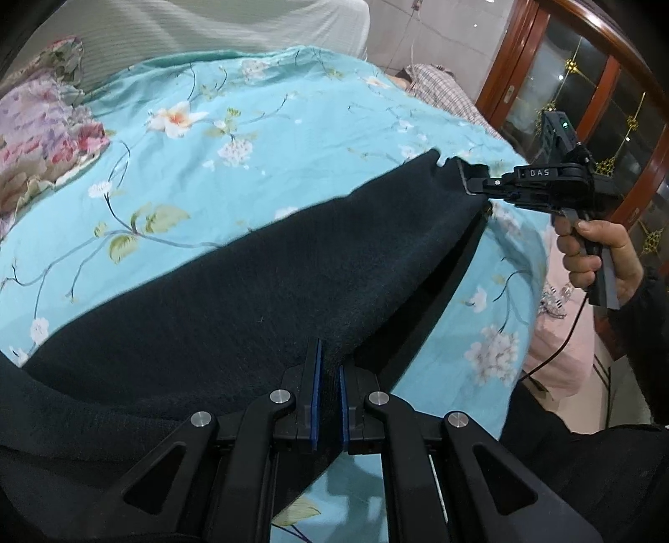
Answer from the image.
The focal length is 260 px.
From the viewpoint, the point at (407, 305) is farther than the point at (171, 377) by approximately 0.072 m.
Along the camera's viewing axis, the point at (150, 119) is 0.269 m out.
The nearer to the camera, of the point at (480, 204) and the point at (154, 358), is the point at (154, 358).
Of the point at (409, 394) and the point at (194, 214), the camera is farther from the point at (194, 214).
The direct distance between the point at (480, 204) and the point at (407, 305) works out to 0.167 m.
The actual distance between the point at (150, 119) and the point at (194, 214) is close to 0.260 m.
The vector from the point at (171, 377) to the point at (154, 358) has a length of 0.015 m.
